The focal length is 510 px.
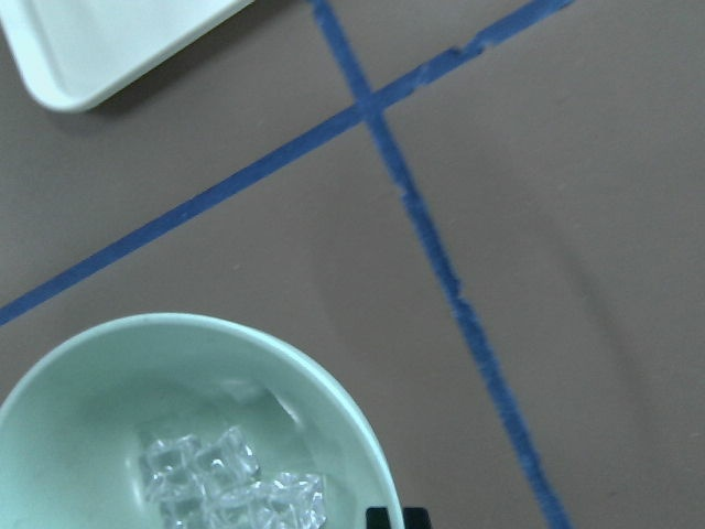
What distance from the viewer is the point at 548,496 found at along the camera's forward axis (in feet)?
0.779

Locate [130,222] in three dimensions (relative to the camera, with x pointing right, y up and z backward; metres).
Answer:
(-0.126, 0.023, -0.288)

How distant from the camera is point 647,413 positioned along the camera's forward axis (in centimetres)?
22.7

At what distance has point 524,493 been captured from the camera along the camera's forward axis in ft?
0.787

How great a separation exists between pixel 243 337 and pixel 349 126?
12.7cm

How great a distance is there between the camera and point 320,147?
26.0cm

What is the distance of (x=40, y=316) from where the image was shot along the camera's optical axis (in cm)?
30.5

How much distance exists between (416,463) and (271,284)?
0.381 ft

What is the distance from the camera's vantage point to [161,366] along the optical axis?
0.183 metres

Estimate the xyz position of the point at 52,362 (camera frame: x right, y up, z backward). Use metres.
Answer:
(-0.103, -0.034, -0.173)

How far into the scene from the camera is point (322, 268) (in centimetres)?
26.2

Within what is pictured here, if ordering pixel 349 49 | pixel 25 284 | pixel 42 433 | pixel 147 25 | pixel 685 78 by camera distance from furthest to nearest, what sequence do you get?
pixel 25 284 > pixel 147 25 > pixel 349 49 > pixel 685 78 > pixel 42 433

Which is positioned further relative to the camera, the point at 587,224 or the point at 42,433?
the point at 587,224

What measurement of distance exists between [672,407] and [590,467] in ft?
0.147

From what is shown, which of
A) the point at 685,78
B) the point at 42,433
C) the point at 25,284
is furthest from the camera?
the point at 25,284

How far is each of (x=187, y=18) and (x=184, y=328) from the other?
0.603 ft

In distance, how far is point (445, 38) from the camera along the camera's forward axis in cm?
24.4

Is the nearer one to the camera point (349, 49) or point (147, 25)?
point (349, 49)

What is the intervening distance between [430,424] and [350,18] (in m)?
0.206

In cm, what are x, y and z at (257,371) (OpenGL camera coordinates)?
(-3.5, -4.0, -18.7)

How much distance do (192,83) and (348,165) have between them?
0.100 m

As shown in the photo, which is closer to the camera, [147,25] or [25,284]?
[147,25]

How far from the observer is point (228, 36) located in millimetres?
271
